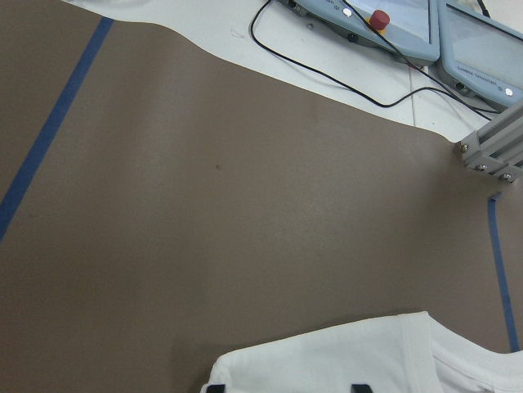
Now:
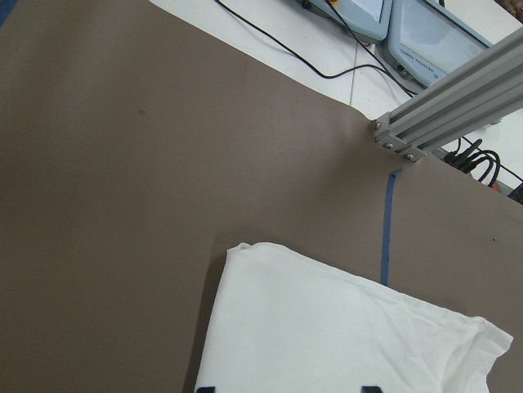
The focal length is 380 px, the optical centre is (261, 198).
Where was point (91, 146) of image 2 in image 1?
[175, 210]
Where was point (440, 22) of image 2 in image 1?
[491, 34]
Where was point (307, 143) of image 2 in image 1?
[393, 177]
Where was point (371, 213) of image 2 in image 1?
[478, 246]
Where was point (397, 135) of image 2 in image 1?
[491, 155]
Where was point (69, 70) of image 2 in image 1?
[143, 133]
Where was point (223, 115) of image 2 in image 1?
[301, 158]
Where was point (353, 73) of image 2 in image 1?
[411, 98]
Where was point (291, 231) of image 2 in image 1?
[396, 278]
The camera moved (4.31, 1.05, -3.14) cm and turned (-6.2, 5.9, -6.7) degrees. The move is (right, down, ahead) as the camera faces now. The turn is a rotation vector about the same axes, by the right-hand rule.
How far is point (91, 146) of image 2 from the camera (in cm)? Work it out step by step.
Same point in image 1: (175, 210)
Lens distortion: small
With the camera's turn undone = (175, 210) rotated by (6.2, -5.9, 6.7) degrees = (134, 156)
Disparity in x = 134 - 91 = 43 px
Pixels from centre = 134 - 261 = -127 px
Depth = (focal length * move right - pixels from centre * move ahead) / disparity = (380 * 4.31 - (-127) * (-3.14)) / 43 = (1637.8 - 398.78) / 43 = 1239.02 / 43 = 28.8 cm
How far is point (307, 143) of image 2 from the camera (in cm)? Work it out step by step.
Same point in image 1: (393, 177)
Lens distortion: small
With the camera's turn undone = (393, 177) rotated by (6.2, -5.9, 6.7) degrees = (355, 150)
Disparity in x = 355 - 307 = 48 px
Pixels from centre = 355 - 261 = 94 px
Depth = (focal length * move right - pixels from centre * move ahead) / disparity = (380 * 4.31 - 94 * (-3.14)) / 48 = (1637.8 - (-295.16)) / 48 = 1932.96 / 48 = 40.3 cm
